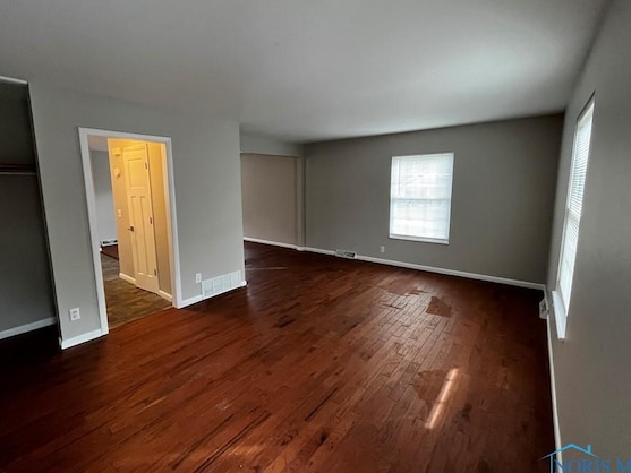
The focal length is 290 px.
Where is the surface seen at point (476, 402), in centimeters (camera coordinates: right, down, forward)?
(114, 117, 215)

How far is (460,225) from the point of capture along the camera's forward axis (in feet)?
15.7

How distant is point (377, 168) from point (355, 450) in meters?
4.65

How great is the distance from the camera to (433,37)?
1781mm

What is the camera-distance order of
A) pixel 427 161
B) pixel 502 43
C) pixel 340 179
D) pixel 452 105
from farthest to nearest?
pixel 340 179 > pixel 427 161 > pixel 452 105 > pixel 502 43

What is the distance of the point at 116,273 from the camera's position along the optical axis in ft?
16.3

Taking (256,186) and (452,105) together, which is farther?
(256,186)

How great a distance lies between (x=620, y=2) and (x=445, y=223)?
385 centimetres

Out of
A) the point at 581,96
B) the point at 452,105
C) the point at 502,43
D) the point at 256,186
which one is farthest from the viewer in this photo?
the point at 256,186

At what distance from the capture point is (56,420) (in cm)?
191

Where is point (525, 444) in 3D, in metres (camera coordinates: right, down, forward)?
(1.24, 1.23, 1.82)

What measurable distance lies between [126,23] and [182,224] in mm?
2344

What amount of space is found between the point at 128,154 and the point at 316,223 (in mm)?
3802

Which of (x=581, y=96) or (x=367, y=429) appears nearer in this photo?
(x=367, y=429)

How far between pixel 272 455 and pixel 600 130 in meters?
2.49

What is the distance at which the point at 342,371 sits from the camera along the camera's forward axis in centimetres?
247

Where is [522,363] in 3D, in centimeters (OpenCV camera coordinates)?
(177, 108, 259)

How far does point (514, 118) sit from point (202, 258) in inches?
184

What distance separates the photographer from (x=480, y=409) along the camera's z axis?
6.84 feet

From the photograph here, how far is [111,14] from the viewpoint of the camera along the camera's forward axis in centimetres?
146

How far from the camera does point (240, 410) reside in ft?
6.69

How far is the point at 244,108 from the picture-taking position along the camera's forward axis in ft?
10.9

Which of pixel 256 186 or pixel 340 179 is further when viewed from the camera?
pixel 256 186
